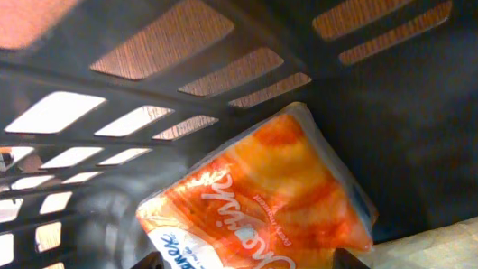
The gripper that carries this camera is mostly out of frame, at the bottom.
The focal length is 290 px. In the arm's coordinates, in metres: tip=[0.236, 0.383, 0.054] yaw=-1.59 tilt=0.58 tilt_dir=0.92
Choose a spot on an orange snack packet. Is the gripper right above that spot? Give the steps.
Orange snack packet: at (268, 216)
Where the gripper would land: (251, 262)
Gap right in the image: about 0.006 m
Gap up in the image: about 0.017 m
Image right, in the arm's axes = (cos(yaw), sin(yaw)) = (cos(-1.59), sin(-1.59)) = (-0.019, -1.000)
Image up, in the arm's axes = (-sin(yaw), cos(yaw)) = (1.000, -0.019)
Move = gap right * image right + gap up * image up = 0.006 * (-0.019, -1.000) + 0.017 * (1.000, -0.019) = (0.017, -0.006) m
Goal = tip + move = (0.236, 0.383) + (0.017, -0.006) = (0.253, 0.377) m
Length of the move = sqrt(0.017^2 + (-0.006)^2) = 0.018 m
Lined up (within 0.02 m)? 0.018 < 0.02, so yes
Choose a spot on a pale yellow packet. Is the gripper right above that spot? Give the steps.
Pale yellow packet: at (466, 261)
Where the gripper would land: (251, 262)
Gap right in the image: about 0.059 m
Gap up in the image: about 0.012 m
Image right, in the arm's axes = (cos(yaw), sin(yaw)) = (cos(-1.59), sin(-1.59)) = (-0.019, -1.000)
Image up, in the arm's axes = (-sin(yaw), cos(yaw)) = (1.000, -0.019)
Move = gap right * image right + gap up * image up = 0.059 * (-0.019, -1.000) + 0.012 * (1.000, -0.019) = (0.011, -0.059) m
Goal = tip + move = (0.236, 0.383) + (0.011, -0.059) = (0.247, 0.324) m
Length of the move = sqrt(0.011^2 + (-0.059)^2) = 0.060 m
Lined up (within 0.02 m)? 0.060 >= 0.02, so no
